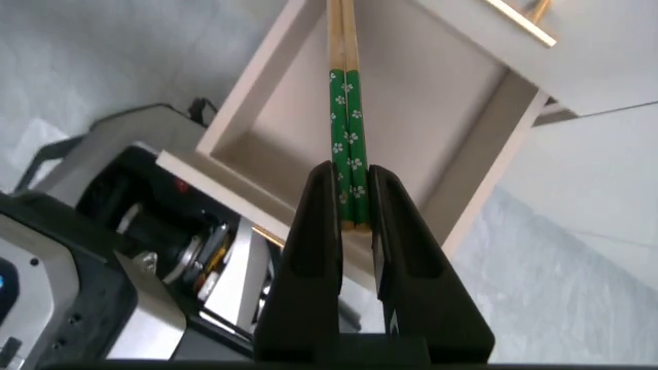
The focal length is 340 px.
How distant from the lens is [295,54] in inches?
20.98

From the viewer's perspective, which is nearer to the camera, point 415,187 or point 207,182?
point 207,182

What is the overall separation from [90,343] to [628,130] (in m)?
0.55

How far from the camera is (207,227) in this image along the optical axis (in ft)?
2.23

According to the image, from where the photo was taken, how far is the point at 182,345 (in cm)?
29.0

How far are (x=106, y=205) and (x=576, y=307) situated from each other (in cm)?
123.6

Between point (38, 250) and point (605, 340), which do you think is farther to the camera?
point (605, 340)

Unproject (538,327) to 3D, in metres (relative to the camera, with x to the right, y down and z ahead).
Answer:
(0.621, 0.419, 0.981)

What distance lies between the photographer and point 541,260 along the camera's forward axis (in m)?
0.96

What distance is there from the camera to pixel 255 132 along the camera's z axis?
1.826 feet

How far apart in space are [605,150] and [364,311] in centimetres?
77.0

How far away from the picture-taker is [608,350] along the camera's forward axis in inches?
38.74

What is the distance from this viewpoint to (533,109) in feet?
1.43

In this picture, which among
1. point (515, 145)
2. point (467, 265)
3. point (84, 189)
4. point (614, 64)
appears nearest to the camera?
point (614, 64)

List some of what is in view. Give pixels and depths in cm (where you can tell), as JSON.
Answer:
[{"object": "open drawer", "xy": [412, 93], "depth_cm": 56.6}, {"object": "chopsticks", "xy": [344, 93]}]

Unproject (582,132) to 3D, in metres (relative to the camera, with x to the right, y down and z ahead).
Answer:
(0.305, -0.063, 0.399)

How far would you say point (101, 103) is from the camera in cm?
89.9

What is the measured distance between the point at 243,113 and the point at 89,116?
2.305 ft
